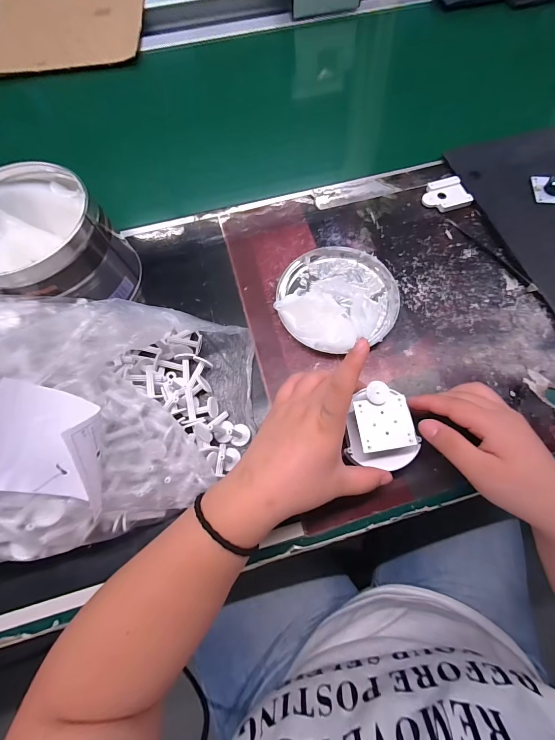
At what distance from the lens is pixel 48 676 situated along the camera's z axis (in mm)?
233

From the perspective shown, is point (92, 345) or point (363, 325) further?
point (363, 325)

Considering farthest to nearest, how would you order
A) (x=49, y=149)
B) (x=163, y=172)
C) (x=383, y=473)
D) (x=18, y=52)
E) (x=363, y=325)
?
1. (x=163, y=172)
2. (x=49, y=149)
3. (x=18, y=52)
4. (x=363, y=325)
5. (x=383, y=473)

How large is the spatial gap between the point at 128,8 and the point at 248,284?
645mm

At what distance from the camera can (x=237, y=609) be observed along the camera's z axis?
0.416m

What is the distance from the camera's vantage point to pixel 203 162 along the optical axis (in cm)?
93.1

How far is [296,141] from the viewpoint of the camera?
0.856 meters

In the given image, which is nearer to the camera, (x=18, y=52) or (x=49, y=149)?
(x=18, y=52)

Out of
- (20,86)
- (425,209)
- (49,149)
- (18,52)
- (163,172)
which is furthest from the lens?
(163,172)

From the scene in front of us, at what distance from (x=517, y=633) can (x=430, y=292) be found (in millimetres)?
414

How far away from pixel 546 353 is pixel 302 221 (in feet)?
0.996

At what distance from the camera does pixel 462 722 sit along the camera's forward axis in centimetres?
19.8

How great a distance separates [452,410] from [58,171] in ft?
1.368

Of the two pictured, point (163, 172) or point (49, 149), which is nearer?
point (49, 149)

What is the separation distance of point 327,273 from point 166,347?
7.56 inches

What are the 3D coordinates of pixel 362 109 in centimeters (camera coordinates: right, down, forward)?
(21.1, -64.5, 75.7)

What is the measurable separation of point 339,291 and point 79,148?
79.4 cm

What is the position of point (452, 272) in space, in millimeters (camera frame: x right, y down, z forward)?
(201, -113, 352)

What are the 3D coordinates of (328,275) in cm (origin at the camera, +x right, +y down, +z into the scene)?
(6.0, -11.0, 36.5)

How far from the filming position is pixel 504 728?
19.4 centimetres

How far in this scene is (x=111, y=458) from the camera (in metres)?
0.284

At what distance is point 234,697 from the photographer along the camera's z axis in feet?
1.248

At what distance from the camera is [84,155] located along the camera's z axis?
30.90 inches
